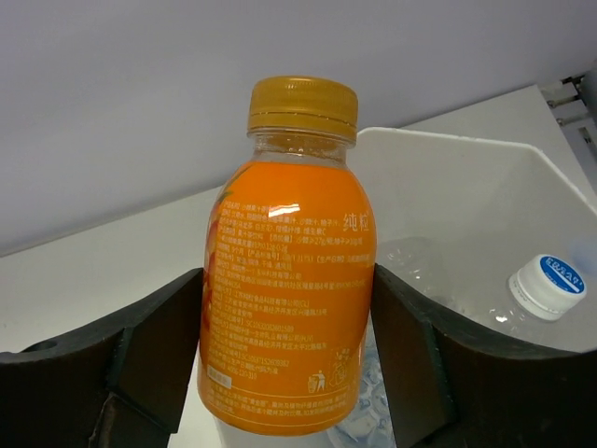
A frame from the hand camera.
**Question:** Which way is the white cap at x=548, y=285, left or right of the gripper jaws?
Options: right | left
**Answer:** right

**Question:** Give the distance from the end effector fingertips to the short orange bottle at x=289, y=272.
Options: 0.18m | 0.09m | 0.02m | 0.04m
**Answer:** 0.04m

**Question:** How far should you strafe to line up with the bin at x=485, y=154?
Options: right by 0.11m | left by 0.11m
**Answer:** right by 0.11m

